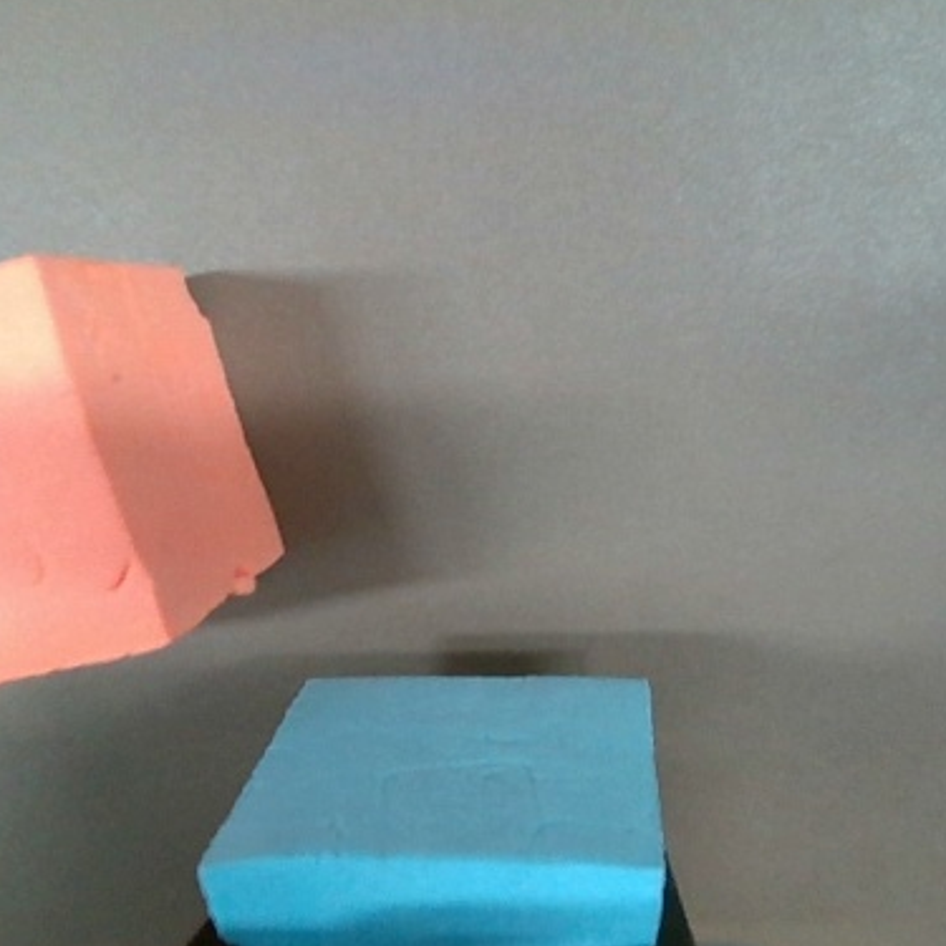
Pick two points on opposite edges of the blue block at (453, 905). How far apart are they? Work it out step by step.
Actual span ≈ 5.6 cm
Opposite edges: (210, 905), (659, 905)
Apparent span = 659 - 210 = 449 px
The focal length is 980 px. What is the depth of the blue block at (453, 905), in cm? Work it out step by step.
Depth = focal length × actual span / apparent span = 980 × 5.6 / 449 = 12.2 cm
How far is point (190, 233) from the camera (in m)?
0.194
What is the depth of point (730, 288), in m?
0.187
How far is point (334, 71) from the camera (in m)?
0.185
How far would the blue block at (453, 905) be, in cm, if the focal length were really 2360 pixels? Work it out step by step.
Depth = focal length × actual span / apparent span = 2360 × 5.6 / 449 = 29.4 cm
